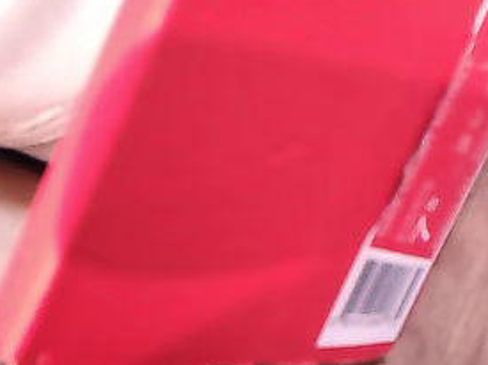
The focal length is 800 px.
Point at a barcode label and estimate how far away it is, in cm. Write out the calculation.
Position in the image: (382, 282)
Opposite edges: (355, 344), (396, 252)
Size in pixels = sqrt((396 - 355)^2 + (344 - 252)^2) = 101 px
Actual size ≈ 1.9 cm
Distance = focal length * actual size / size in pixels = 800 * 1.9 / 101 = 15.0 cm
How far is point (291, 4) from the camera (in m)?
0.083
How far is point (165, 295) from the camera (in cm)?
9.0
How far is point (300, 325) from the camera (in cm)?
12.2
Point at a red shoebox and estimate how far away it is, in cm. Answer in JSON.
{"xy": [343, 7], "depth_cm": 9.0}
